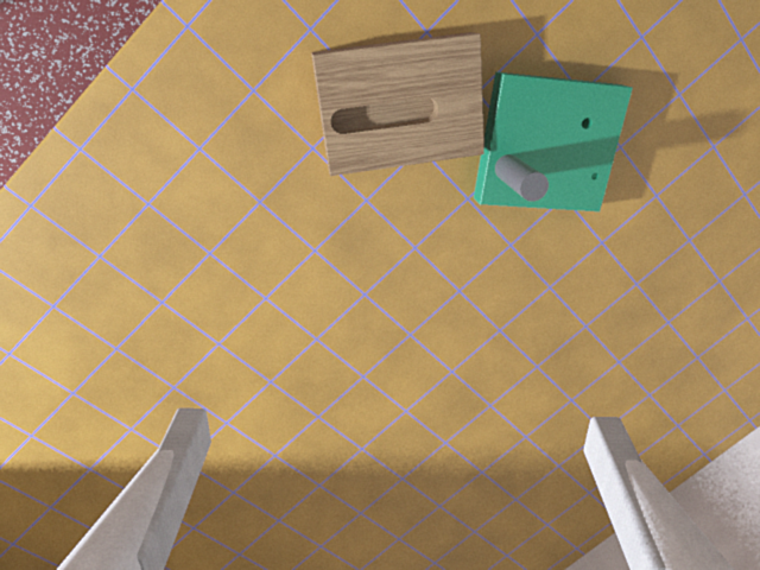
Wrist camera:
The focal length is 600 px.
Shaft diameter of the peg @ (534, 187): 2.0 cm
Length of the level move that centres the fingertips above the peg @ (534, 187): 14.2 cm
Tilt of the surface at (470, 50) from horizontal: 0 deg
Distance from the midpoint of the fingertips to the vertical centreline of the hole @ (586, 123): 19.9 cm
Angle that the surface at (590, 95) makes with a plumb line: 90 deg
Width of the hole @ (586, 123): 0.8 cm
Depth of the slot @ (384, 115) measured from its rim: 1.3 cm
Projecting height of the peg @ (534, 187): 5.5 cm
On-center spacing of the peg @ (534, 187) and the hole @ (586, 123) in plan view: 6.6 cm
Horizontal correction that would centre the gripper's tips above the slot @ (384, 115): 4.8 cm
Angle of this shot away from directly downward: 26 deg
